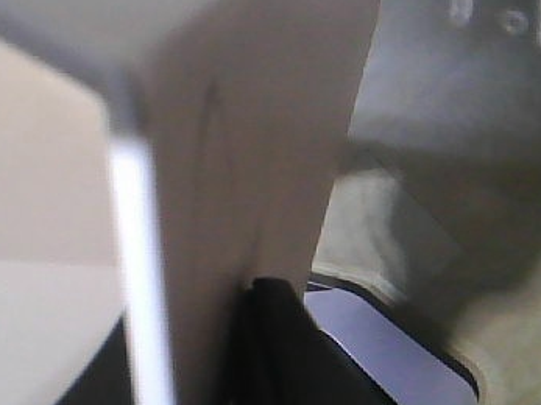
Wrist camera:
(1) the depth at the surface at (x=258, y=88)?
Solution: 0.125m
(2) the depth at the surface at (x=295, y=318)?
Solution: 0.112m
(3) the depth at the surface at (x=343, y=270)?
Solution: 0.837m
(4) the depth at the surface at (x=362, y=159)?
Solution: 0.771m
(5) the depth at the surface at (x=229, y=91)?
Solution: 0.105m
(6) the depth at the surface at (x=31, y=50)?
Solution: 0.072m
